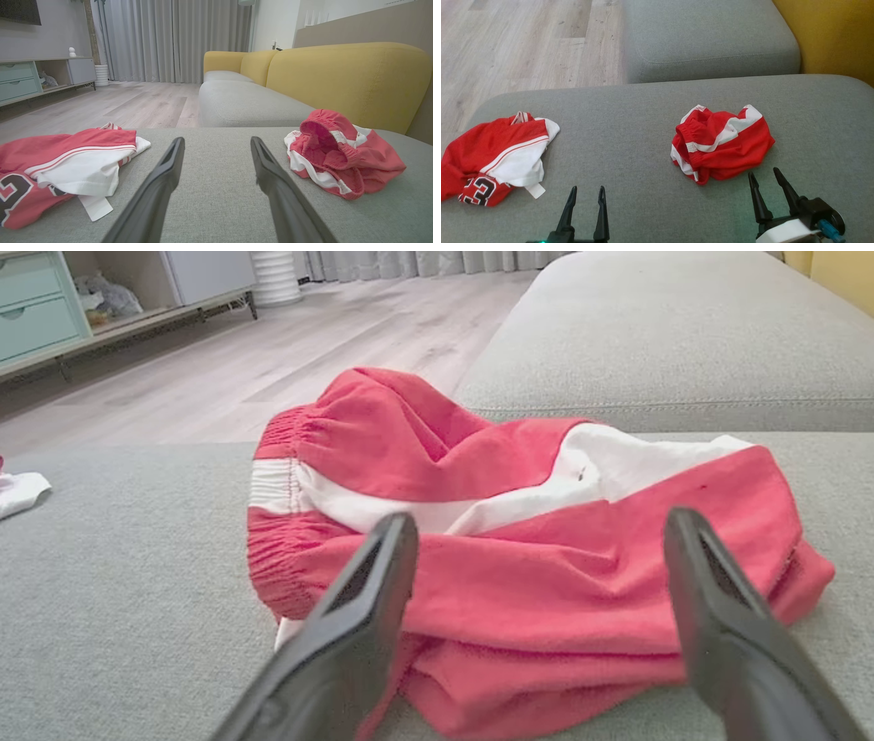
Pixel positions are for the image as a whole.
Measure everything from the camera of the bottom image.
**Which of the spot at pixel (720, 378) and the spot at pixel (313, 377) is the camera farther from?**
The spot at pixel (313, 377), by depth.

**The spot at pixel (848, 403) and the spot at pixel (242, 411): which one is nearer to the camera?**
The spot at pixel (848, 403) is nearer.

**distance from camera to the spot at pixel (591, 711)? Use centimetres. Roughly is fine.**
Estimated at 21 cm.

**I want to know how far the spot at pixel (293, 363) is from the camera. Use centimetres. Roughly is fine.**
It's about 229 cm away.

